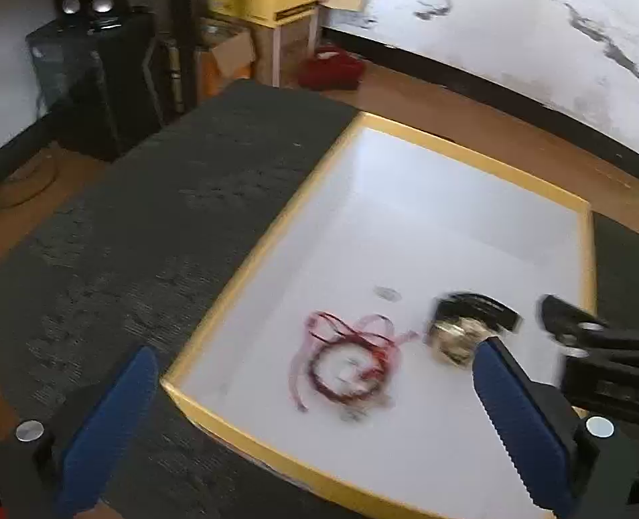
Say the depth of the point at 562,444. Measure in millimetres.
It's 67 millimetres away.
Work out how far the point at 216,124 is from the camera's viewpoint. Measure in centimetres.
Around 52.6 centimetres.
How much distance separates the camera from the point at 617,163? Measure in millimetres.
1374 millimetres.
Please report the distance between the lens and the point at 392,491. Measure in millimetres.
I'd estimate 273 millimetres.
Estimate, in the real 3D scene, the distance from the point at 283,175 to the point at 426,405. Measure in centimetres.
About 30.0 centimetres, straight-line.
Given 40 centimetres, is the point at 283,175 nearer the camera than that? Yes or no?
No.
